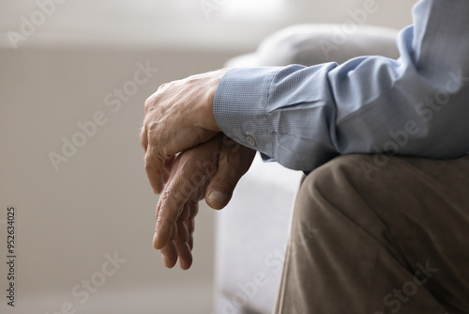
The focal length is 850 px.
1. Could a parallel gripper set to 2.5 centimeters close around the shirt cuff?
No
2. What's the depth to the shirt cuff, in cm?
Somewhere near 95.0 centimeters.
